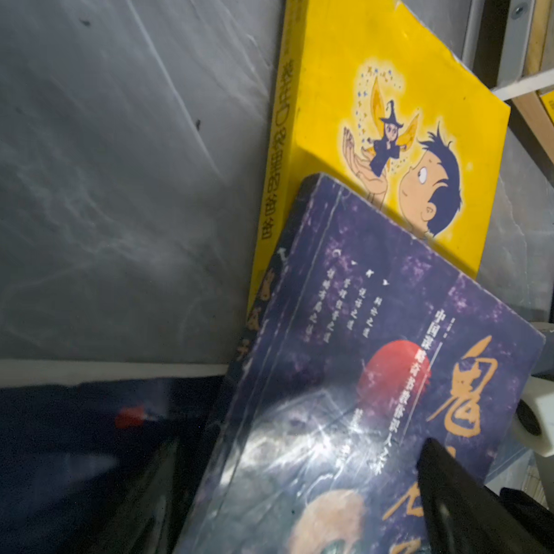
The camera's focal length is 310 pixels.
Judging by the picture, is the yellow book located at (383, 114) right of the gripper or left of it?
Right.
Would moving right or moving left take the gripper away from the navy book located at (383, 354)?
Left.
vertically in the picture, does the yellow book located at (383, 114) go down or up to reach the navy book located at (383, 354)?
Down.
